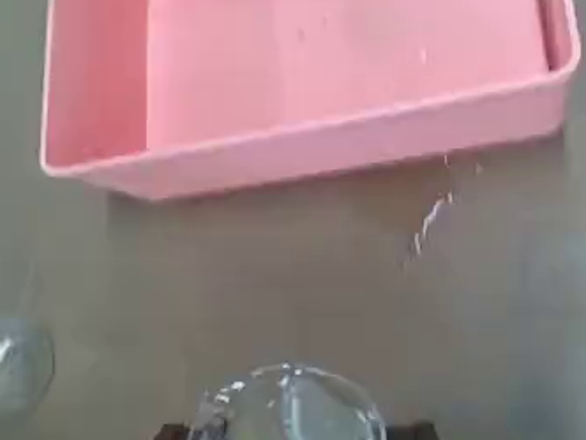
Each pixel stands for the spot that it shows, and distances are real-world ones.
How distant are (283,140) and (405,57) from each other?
13.2 centimetres

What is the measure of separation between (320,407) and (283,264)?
0.330 meters

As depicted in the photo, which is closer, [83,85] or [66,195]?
[83,85]

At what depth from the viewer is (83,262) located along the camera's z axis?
0.534m

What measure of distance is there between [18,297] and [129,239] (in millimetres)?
107

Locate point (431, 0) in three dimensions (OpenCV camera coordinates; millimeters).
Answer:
(96, -151, 471)

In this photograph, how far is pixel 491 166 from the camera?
1.413ft

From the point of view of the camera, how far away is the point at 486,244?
1.380 ft

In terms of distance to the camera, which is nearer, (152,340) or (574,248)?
(574,248)

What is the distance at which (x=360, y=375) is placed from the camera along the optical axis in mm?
432

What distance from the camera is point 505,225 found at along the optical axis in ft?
1.374

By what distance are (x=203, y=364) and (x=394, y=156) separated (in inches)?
7.61

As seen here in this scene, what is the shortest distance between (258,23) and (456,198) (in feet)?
0.674

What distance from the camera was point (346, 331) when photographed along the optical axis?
17.40 inches

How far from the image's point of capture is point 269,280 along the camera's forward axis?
47.2 cm

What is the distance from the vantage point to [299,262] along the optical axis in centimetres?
46.6

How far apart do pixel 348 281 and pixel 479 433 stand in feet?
0.413

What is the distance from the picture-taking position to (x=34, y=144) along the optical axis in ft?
1.905

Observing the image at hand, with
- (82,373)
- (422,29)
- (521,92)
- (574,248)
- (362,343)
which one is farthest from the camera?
(82,373)

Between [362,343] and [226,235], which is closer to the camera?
[362,343]

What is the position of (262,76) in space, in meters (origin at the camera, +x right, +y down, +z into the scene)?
(-0.022, -0.105, 0.508)

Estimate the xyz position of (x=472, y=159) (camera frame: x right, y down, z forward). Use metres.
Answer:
(0.116, -0.039, 0.437)

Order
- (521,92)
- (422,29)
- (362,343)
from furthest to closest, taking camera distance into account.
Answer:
(422,29)
(362,343)
(521,92)
